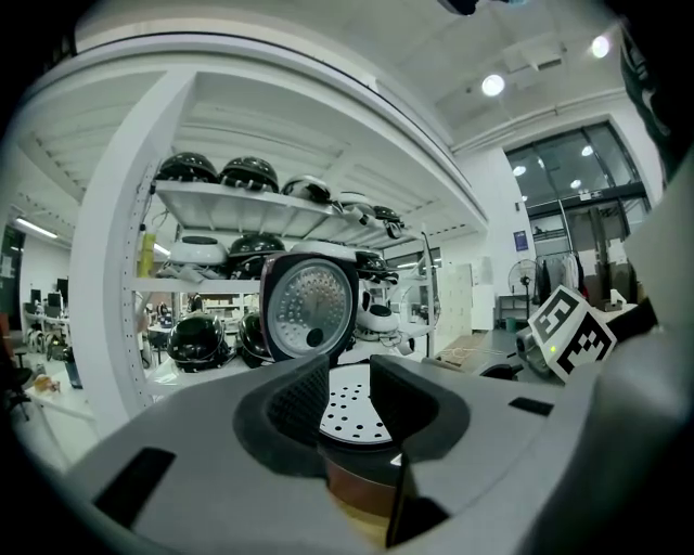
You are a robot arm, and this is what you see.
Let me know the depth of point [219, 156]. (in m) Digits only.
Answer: 1.29
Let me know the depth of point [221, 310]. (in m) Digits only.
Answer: 4.14
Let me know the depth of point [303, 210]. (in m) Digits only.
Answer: 0.81
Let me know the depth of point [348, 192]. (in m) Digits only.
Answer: 1.00
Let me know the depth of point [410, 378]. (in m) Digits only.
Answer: 0.07
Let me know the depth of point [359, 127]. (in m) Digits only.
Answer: 1.03
